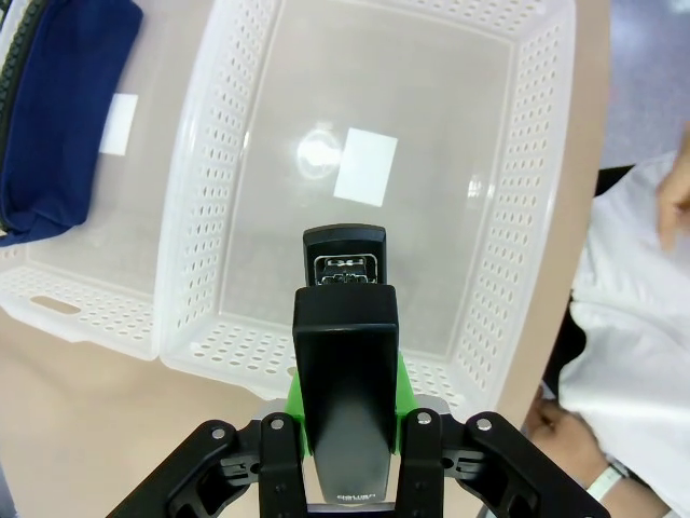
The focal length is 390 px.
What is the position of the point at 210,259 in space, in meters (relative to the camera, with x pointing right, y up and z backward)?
(-0.094, 0.005, -0.263)

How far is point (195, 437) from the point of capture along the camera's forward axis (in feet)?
0.311

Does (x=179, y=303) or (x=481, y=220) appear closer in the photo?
(x=179, y=303)

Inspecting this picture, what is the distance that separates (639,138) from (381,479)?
1575 millimetres

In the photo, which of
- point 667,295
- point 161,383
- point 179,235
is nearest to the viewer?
point 179,235

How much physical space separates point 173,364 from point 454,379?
7.48 inches

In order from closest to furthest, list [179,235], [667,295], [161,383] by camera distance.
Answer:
[179,235]
[667,295]
[161,383]

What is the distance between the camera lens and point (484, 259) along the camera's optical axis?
26.6 cm

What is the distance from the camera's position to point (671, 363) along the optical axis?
0.223 meters

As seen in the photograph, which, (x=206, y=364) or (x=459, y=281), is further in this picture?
(x=459, y=281)

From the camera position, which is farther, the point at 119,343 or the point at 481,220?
the point at 481,220

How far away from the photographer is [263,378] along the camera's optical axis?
22.6 centimetres

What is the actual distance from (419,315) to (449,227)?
69 millimetres

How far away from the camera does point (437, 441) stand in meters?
0.093

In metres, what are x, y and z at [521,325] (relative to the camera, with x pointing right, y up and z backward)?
(0.104, -0.034, -0.214)

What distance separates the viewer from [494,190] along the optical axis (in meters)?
0.267

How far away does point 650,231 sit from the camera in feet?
0.886

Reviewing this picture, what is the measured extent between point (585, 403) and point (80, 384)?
0.494m

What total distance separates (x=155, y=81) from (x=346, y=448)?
294 mm

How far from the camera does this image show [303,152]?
0.272 meters

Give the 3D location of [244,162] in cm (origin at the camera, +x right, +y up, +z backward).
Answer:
(-7.4, 7.7, -27.4)

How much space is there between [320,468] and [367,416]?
31 mm

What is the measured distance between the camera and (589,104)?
10.26 inches
